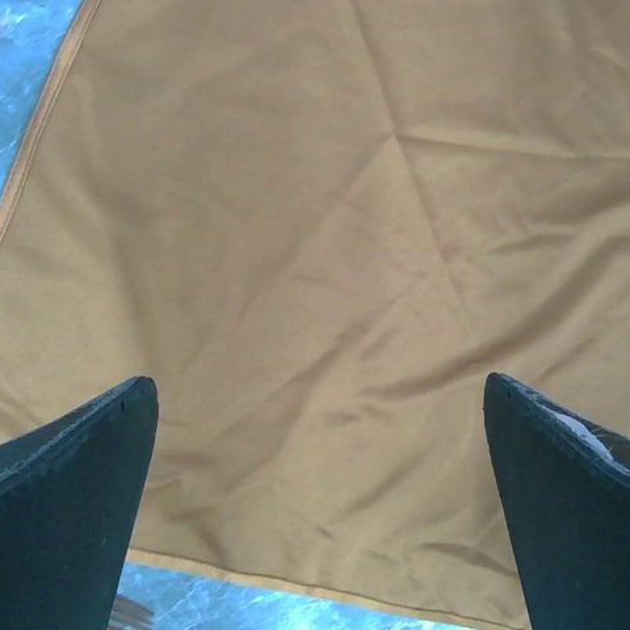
With 4 in more along my pointing direction, would I still be short of the cloth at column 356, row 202? (yes/no)
Answer: Yes.
State the lateral offset of the cloth with respect to the gripper tips. Give it in inches.
Answer: 0.9 in to the right.
